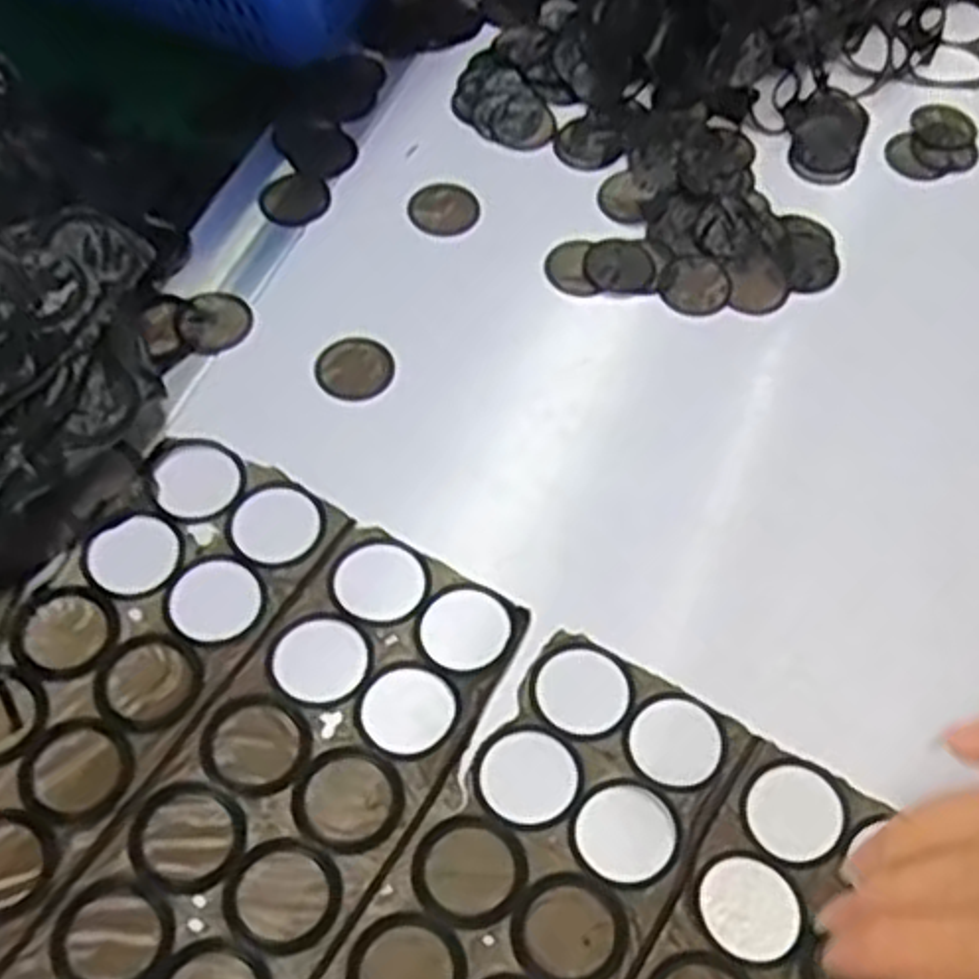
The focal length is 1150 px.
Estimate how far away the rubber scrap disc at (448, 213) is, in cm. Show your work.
Edges: (406, 210), (481, 210)
Real size ≈ 3.0 cm
Apparent size = 481 - 406 = 75 px
Distance = focal length · real size / apparent size = 1150 · 3.0 / 75 = 46.0 cm
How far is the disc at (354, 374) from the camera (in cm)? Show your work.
Edges: (313, 369), (396, 369)
Real size ≈ 3.0 cm
Apparent size = 396 - 313 = 83 px
Distance = focal length · real size / apparent size = 1150 · 3.0 / 83 = 41.6 cm
